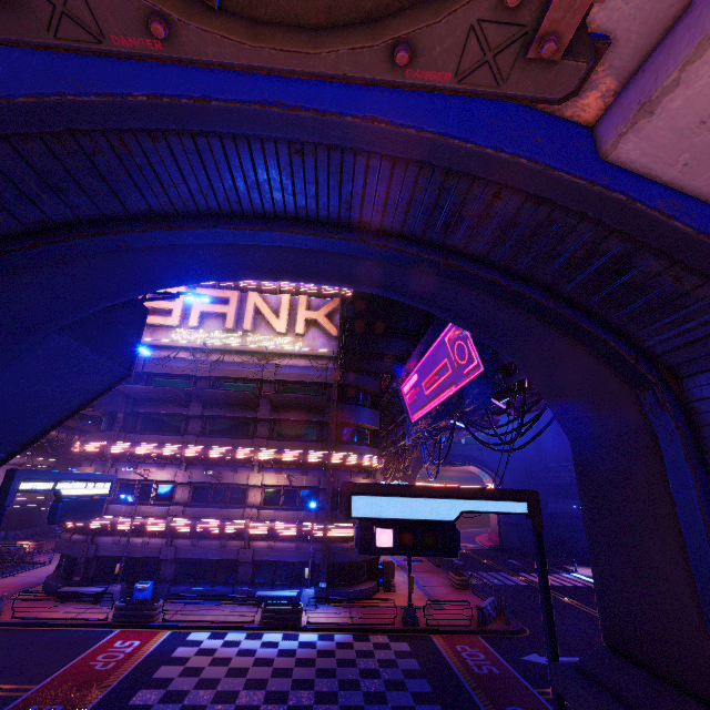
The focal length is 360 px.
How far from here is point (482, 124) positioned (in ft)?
13.7

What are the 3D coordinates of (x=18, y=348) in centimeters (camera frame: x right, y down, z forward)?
(-739, -13, 779)

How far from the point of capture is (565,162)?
408cm

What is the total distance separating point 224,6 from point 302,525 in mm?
25075

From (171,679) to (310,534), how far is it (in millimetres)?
10620

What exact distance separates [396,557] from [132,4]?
1752 inches

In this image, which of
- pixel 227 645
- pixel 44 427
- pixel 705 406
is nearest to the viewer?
pixel 705 406

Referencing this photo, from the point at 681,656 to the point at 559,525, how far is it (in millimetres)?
46575

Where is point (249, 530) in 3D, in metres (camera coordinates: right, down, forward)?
(-6.96, 11.55, 23.31)

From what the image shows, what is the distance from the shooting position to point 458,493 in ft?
30.7

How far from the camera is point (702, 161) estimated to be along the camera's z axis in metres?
3.75

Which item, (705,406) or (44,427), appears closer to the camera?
(705,406)

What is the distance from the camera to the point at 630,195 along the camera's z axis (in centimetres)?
398

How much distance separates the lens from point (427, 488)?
9.34 metres

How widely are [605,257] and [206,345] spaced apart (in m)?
26.7

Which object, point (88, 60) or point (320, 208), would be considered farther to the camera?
point (320, 208)

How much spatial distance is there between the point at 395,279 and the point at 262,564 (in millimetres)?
23524

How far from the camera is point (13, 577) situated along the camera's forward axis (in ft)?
84.7

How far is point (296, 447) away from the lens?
26109 millimetres

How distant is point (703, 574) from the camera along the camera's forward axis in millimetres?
4871

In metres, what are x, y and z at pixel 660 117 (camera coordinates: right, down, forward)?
(3.10, -2.41, 3.60)

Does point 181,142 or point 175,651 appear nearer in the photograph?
point 181,142

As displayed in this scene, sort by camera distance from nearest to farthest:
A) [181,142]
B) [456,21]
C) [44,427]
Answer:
[456,21] < [181,142] < [44,427]
